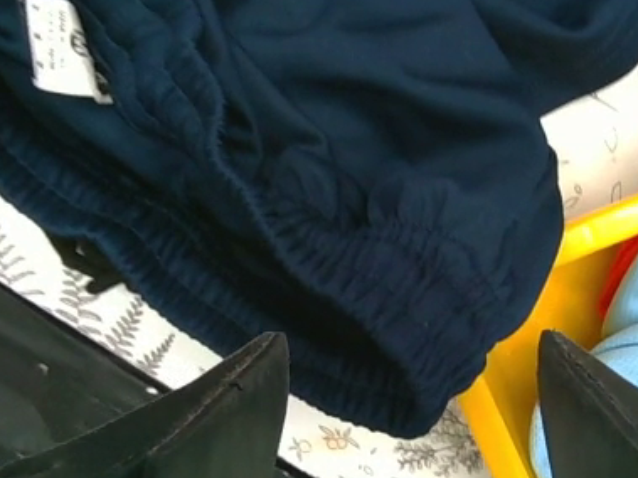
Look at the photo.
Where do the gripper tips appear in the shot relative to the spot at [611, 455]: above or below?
Above.
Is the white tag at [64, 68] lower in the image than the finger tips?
No.
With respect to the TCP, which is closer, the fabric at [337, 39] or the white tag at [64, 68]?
The fabric.
